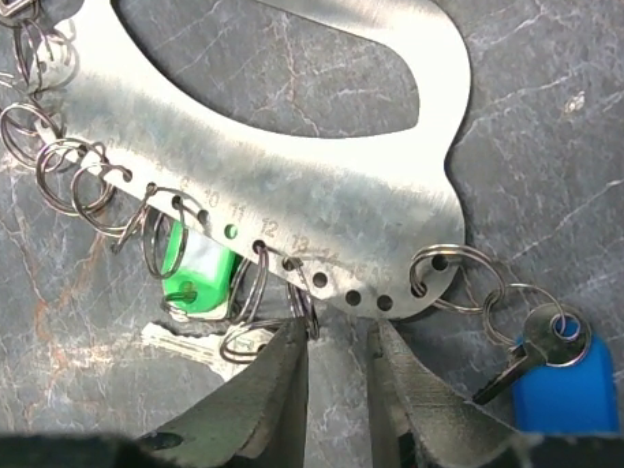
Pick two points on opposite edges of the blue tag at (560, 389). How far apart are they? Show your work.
Physical size ≈ 2.2 cm
Edge pixels: (514, 395), (613, 384)
Size in pixels = sqrt((613 - 514)^2 + (395 - 384)^2) = 100 px
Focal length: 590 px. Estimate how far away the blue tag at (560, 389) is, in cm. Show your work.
Distance from the camera = focal length * physical size / size in pixels = 590 * 2.2 / 100 = 13.0 cm
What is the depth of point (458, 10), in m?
0.138
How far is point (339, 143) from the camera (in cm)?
15.2
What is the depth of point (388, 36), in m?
0.144
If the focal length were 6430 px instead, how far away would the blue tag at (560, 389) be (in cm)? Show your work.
Distance from the camera = focal length * physical size / size in pixels = 6430 * 2.2 / 100 = 141.5 cm
